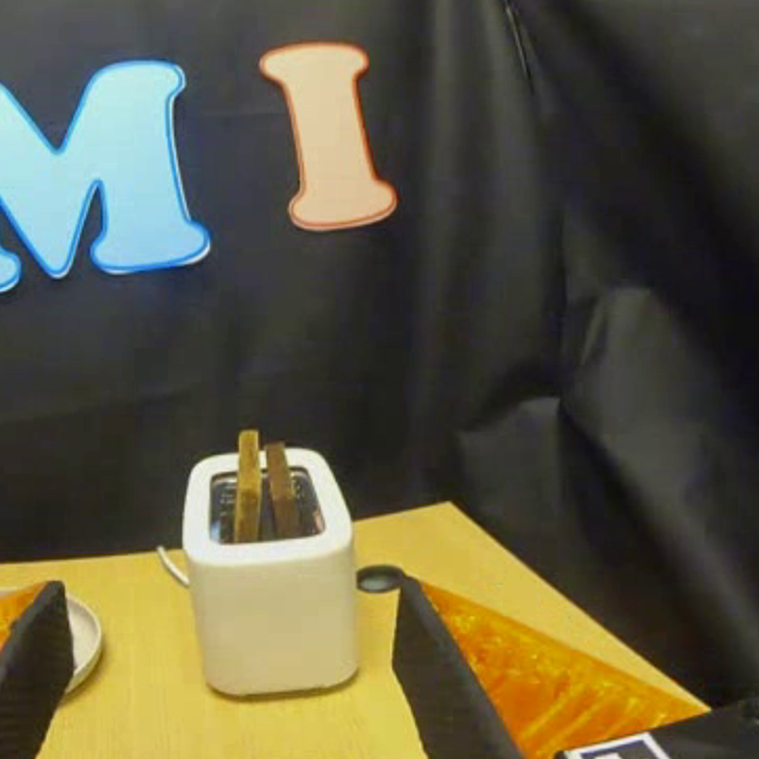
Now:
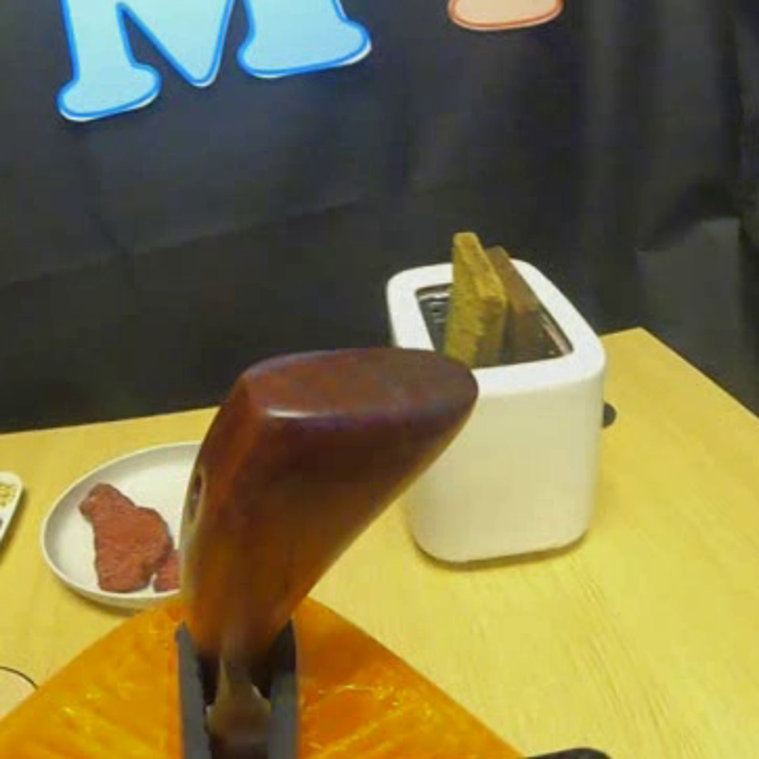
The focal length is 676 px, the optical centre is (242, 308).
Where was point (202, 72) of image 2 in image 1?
[58, 263]
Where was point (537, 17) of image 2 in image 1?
[371, 216]
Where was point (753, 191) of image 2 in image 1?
[573, 370]
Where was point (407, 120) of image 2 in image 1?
[245, 313]
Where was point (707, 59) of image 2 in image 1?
[534, 246]
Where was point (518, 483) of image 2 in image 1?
[287, 634]
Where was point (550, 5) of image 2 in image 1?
[385, 203]
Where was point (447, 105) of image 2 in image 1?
[284, 298]
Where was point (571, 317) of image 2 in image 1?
[334, 502]
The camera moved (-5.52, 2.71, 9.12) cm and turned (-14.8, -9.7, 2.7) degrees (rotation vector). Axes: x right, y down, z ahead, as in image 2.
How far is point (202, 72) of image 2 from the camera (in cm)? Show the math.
In image 1: (58, 263)
Lens distortion: too large to triangulate
Depth ≈ 73.1 cm
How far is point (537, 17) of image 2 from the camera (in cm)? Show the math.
In image 1: (371, 216)
Lens distortion: too large to triangulate
Depth ≈ 70.2 cm
